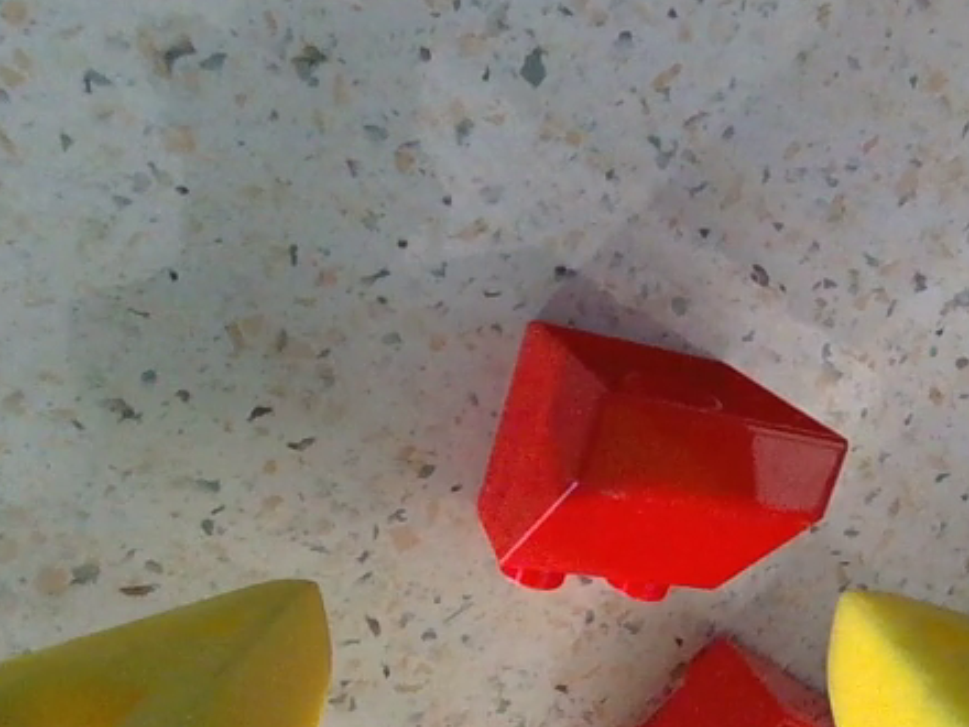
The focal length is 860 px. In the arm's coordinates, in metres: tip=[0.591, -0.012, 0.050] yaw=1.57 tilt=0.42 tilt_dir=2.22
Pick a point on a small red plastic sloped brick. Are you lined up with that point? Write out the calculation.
Small red plastic sloped brick: pixel (655, 463)
Going straight down, the gripper lands at: (541, 573)
Offset right in the picture ≈ 0.010 m
Offset up in the picture ≈ 0.017 m
Picture right, in the arm's axes = (cos(yaw), sin(yaw)) = (cos(1.57), sin(1.57)) = (0.001, 1.000)
Picture up, in the arm's axes = (-sin(yaw), cos(yaw)) = (-1.000, 0.001)
Move = offset right × picture right + offset up × picture up = 0.010 × (0.001, 1.000) + 0.017 × (-1.000, 0.001) = (-0.017, 0.010) m
Goal = tip + move = (0.591, -0.012) + (-0.017, 0.010) = (0.574, -0.002) m
Distance to move = √((-0.017)² + 0.010²) = 0.01972 m
Lined up (within 0.02 m)? 0.01972 < 0.02, so yes
